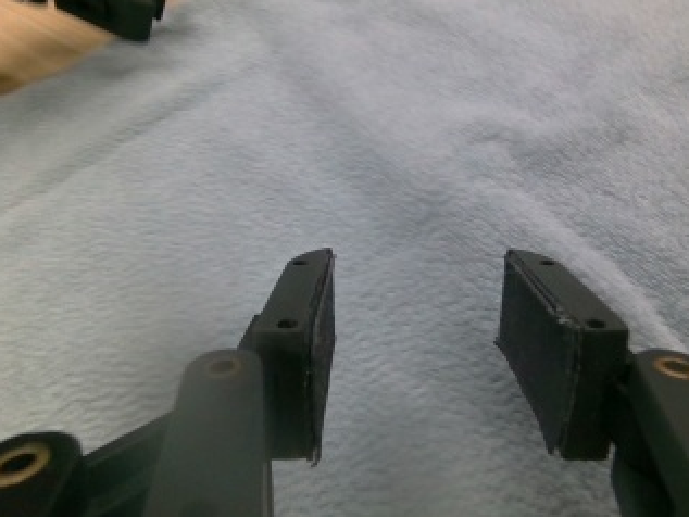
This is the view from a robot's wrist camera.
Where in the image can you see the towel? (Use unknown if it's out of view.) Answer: 461,137
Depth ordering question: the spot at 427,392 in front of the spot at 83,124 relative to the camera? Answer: yes
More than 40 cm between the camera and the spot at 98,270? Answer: no
